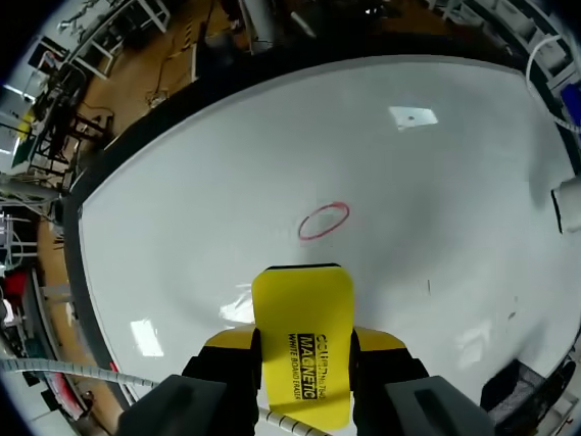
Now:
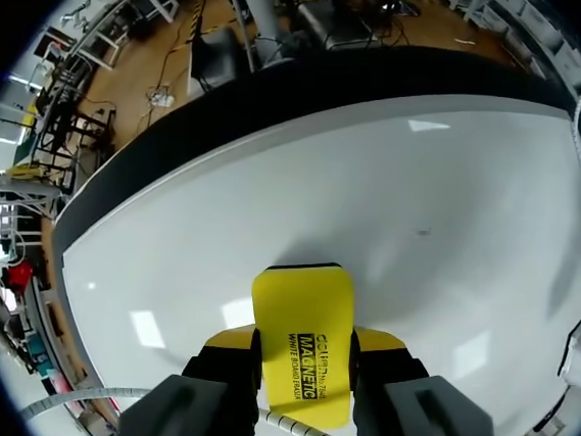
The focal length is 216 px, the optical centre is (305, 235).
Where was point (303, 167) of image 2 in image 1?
[331, 87]
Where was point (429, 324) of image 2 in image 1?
[433, 179]
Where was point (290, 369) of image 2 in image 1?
moved
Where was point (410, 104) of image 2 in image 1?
[391, 60]
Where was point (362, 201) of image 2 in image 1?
[370, 103]
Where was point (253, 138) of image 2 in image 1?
[296, 74]
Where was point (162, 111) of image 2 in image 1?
hidden
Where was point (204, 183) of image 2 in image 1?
[262, 98]
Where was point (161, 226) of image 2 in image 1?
[220, 129]
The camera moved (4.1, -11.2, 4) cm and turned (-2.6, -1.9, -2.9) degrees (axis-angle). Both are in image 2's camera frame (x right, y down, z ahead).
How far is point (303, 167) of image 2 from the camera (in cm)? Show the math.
In image 1: (331, 87)
Lens distortion: too large to triangulate
Estimated depth ≈ 12.9 cm
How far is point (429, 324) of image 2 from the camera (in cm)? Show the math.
In image 1: (433, 179)
Lens distortion: too large to triangulate
Estimated depth ≈ 12.0 cm
